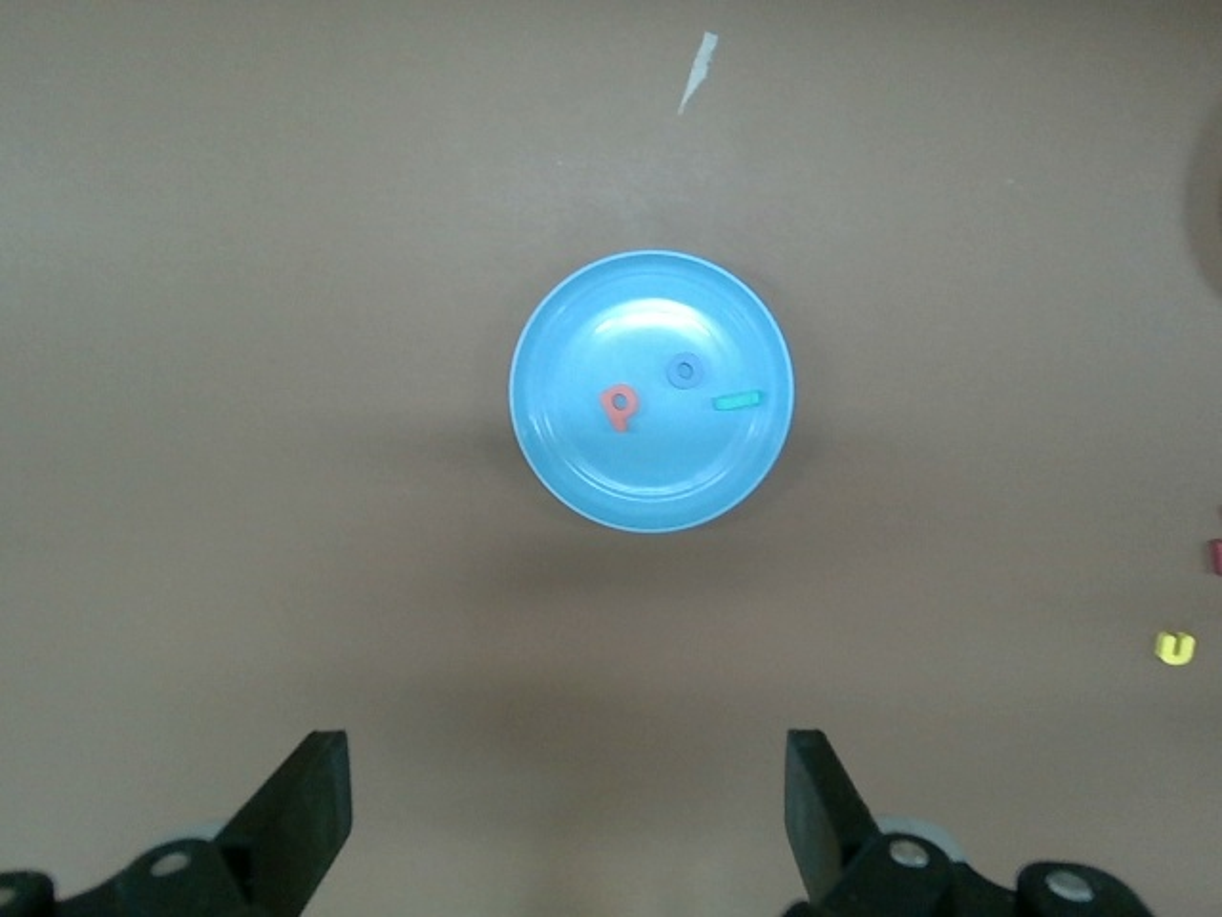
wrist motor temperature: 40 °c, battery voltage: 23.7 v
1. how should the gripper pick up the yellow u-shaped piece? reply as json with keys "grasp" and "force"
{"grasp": "pinch it across its outer sides from above", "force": "gentle"}
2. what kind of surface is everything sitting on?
it's a plain, smooth brownish-grey surface.
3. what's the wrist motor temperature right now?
the wrist motor is at 40 °c.
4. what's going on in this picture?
two dark gripper fingers are over a brownish surface with a round blue dish holding a few small colourful letter-like pieces, and a couple more pieces lie off to the right.
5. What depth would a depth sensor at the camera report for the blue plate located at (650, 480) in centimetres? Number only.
54
